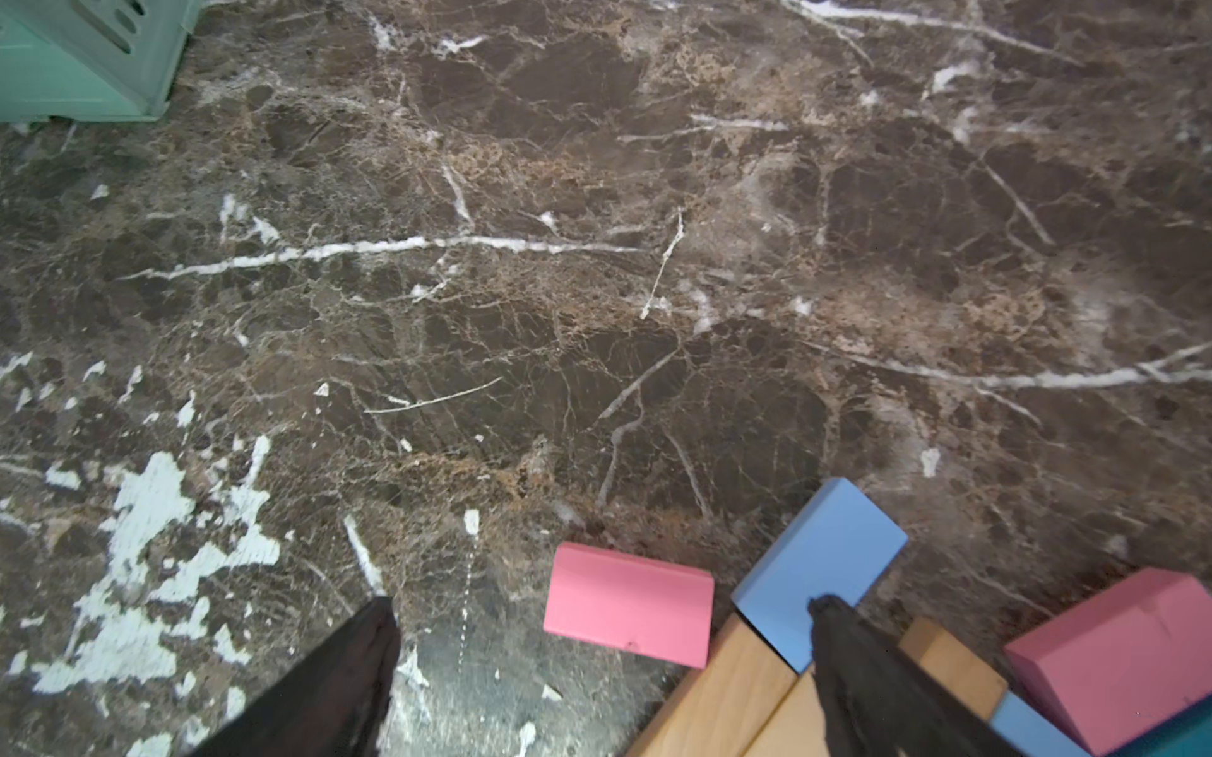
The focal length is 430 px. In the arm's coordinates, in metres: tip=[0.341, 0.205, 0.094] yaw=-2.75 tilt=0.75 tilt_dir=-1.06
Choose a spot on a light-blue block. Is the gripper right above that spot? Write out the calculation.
Light-blue block: pixel (820, 549)
Spot straight below the gripper: (623, 576)
Error right in the image ≈ 0.072 m
Error up in the image ≈ 0.010 m
Image right, in the arm's axes = (cos(yaw), sin(yaw)) = (cos(-2.75), sin(-2.75)) = (-0.924, -0.382)
Image up, in the arm's axes = (-sin(yaw), cos(yaw)) = (0.382, -0.924)
Move = error right × image right + error up × image up = 0.072 × (-0.924, -0.382) + 0.010 × (0.382, -0.924) = (-0.063, -0.037) m
Goal = tip + move = (0.341, 0.205) + (-0.063, -0.037) = (0.278, 0.168) m
Distance to move = √((-0.063)² + (-0.037)²) = 0.073 m
Lined up (within 0.02 m)? 0.073 ≥ 0.02, so no
